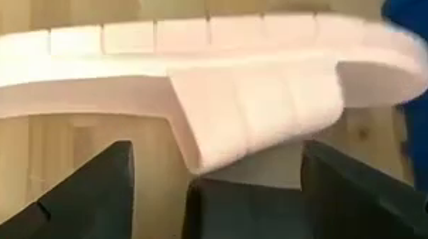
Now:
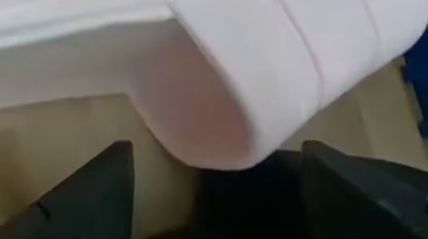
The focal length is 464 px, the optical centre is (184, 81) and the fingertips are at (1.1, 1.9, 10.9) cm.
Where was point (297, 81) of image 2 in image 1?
[229, 128]
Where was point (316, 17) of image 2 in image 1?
[252, 91]
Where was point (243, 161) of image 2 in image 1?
[197, 172]
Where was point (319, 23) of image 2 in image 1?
[252, 95]
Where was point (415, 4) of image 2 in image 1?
[327, 92]
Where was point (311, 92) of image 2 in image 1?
[235, 137]
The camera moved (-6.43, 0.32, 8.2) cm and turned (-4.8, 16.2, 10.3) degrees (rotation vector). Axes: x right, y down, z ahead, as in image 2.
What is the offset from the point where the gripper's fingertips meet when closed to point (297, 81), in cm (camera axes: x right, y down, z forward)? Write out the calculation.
Same point in image 1: (229, 128)
Lens distortion: small
With the camera's turn undone = (229, 128) rotated by (4.8, -16.2, -10.3) degrees = (102, 92)
Parallax in x = 102 − 297 = -195 px
Pixels from centre = 102 − 184 = -82 px
Depth = (focal length × move right − pixels from centre × move ahead) ÷ parallax = (464 × (-6.43) − (-82) × 8.2) ÷ (-195) = (-2983.52 − (-672.4)) ÷ (-195) = -2311.12 ÷ (-195) = 11.9 cm
Right of the camera = (x − centre x) × depth ÷ focal length = (297 − 184) × 11.9 ÷ 464 = 2.9 cm
Down from the camera = (y − centre y) × depth ÷ focal length = (81 − 81) × 11.9 ÷ 464 = 0.0 cm
From the fingertips = (right, down, depth) − fingertips = (2.9, 0.0, 11.9) − (1.1, 1.9, 10.9) = (1.8, -1.9, 1.0) cm
Between the fingers? maybe
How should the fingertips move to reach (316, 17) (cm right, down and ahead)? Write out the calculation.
Same point in image 1: (252, 91)
Lens distortion: small
With the camera's turn undone = (252, 91) rotated by (4.8, -16.2, -10.3) degrees = (118, 52)
Parallax in x = 118 − 316 = -198 px
Pixels from centre = 118 − 184 = -66 px
Depth = (focal length × move right − pixels from centre × move ahead) ÷ parallax = (464 × (-6.43) − (-66) × 8.2) ÷ (-198) = (-2983.52 − (-541.2)) ÷ (-198) = -2442.32 ÷ (-198) = 12.3 cm
Right of the camera = (x − centre x) × depth ÷ focal length = (316 − 184) × 12.3 ÷ 464 = 3.5 cm
Down from the camera = (y − centre y) × depth ÷ focal length = (17 − 81) × 12.3 ÷ 464 = -1.7 cm
From the fingertips = (right, down, depth) − fingertips = (3.5, -1.7, 12.3) − (1.1, 1.9, 10.9) = (2.4, -3.6, 1.4) cm
Between the fingers? no
